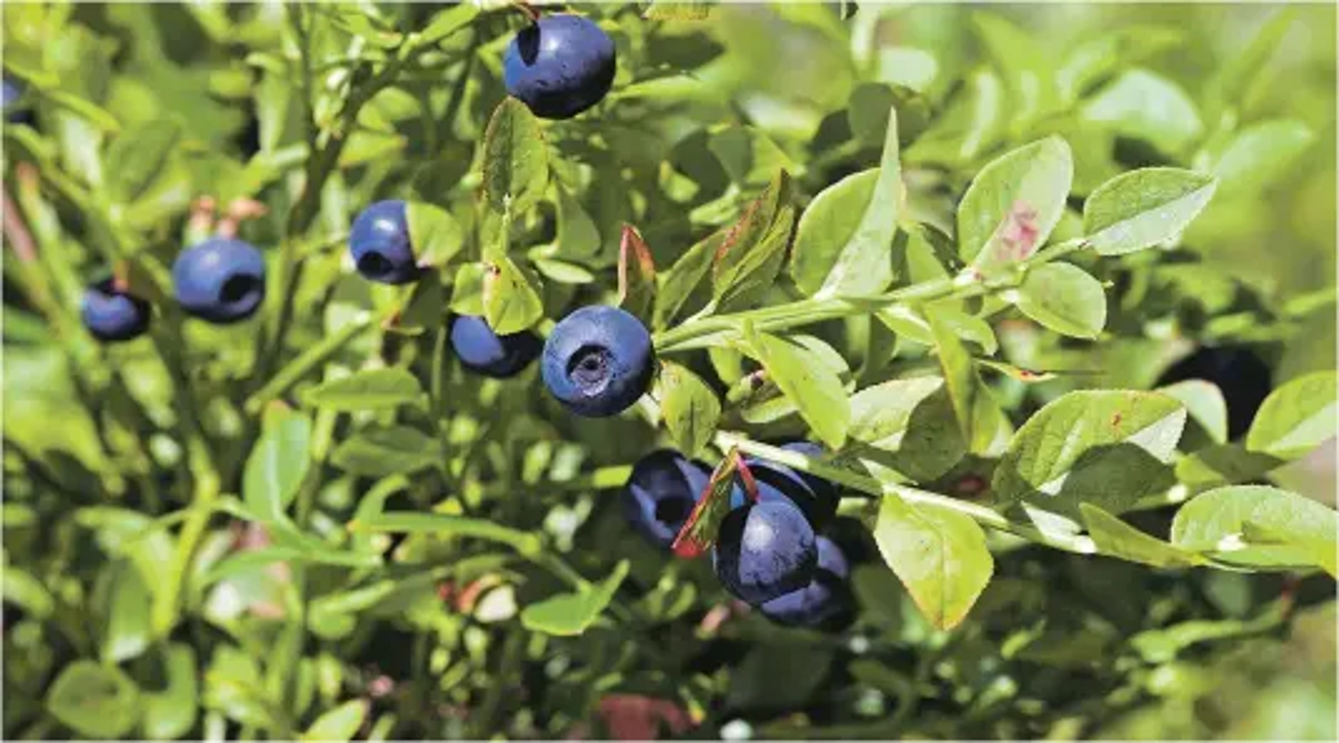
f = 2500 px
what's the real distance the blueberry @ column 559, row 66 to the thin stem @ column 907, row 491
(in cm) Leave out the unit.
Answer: 4.1
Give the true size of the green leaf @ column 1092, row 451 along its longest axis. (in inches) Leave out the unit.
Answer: 0.6
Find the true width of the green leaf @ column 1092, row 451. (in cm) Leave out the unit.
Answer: 0.9
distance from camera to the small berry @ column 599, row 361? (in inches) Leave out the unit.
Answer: 6.9
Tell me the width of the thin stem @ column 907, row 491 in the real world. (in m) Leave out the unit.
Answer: 0.001
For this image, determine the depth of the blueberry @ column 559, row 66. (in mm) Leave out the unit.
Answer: 186
